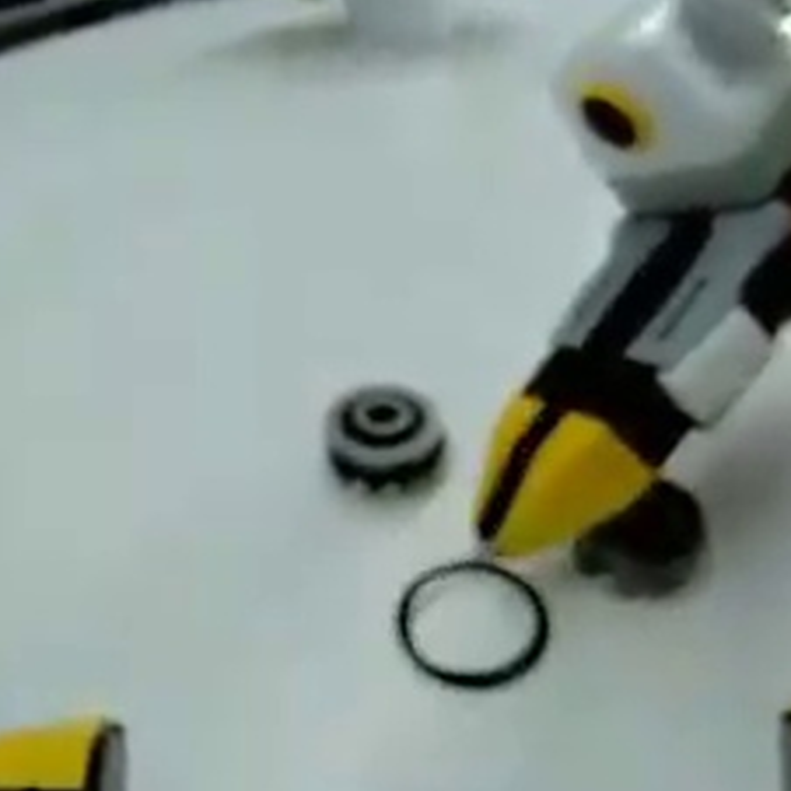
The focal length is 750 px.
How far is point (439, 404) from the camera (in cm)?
30.1
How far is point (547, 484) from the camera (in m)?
0.21
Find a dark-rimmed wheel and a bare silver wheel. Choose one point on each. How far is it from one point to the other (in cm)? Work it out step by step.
Dark-rimmed wheel: pixel (383, 442), depth ≈ 25.5 cm
Bare silver wheel: pixel (649, 537), depth ≈ 22.1 cm
Gap across the image ≈ 8.9 cm
Depth gap = 25.5 − 22.1 = 3.4 cm
Straight-line distance = √(gap across the image² + depth gap²) = √(8.9² + 3.4²) = 9.5 cm
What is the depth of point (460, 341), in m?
0.34
